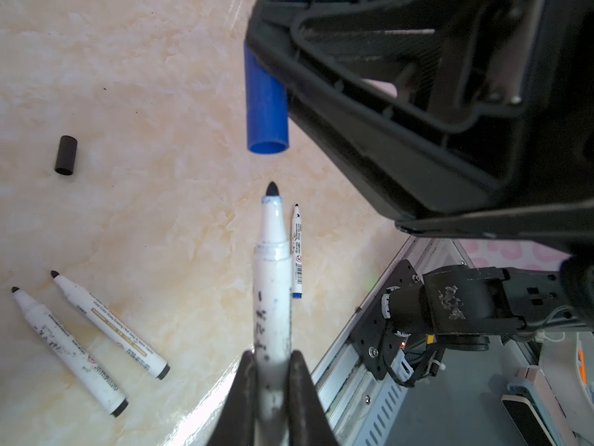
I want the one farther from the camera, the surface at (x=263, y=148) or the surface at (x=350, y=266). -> The surface at (x=350, y=266).
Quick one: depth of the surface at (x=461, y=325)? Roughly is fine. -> 292 mm.
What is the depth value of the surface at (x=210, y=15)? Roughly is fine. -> 399 mm.
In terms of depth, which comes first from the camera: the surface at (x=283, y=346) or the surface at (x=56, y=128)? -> The surface at (x=283, y=346).
